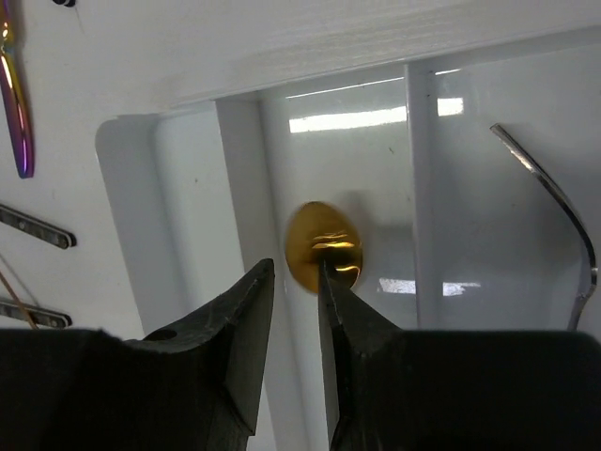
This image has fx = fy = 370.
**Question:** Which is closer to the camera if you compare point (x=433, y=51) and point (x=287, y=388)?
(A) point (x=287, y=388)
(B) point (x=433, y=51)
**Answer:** (B) point (x=433, y=51)

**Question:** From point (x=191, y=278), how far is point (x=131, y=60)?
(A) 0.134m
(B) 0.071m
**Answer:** (A) 0.134m

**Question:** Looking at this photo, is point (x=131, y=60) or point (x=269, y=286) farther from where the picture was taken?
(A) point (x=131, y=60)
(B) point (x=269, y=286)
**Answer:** (A) point (x=131, y=60)

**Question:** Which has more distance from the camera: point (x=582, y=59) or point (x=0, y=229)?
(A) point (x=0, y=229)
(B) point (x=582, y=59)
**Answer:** (A) point (x=0, y=229)

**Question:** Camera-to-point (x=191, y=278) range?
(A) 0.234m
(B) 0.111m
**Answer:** (A) 0.234m

